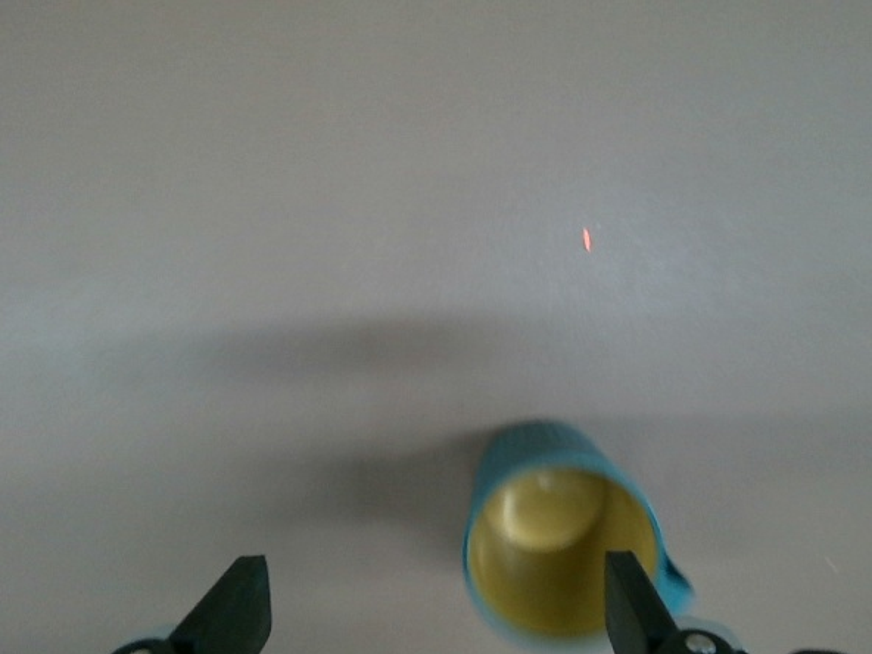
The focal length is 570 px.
What is the fingertip distance to the cup at (554, 504)? In inches, please.
Answer: 6.6 in
